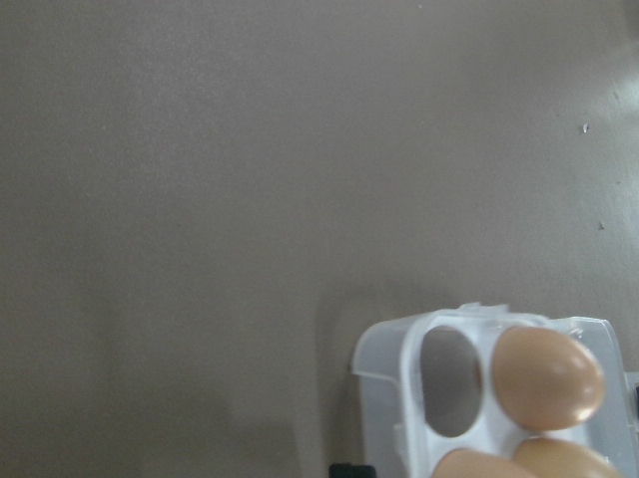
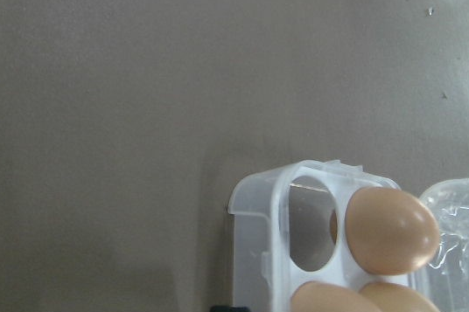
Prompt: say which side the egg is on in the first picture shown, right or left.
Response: Right.

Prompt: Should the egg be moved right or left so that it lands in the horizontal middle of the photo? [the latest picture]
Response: Left.

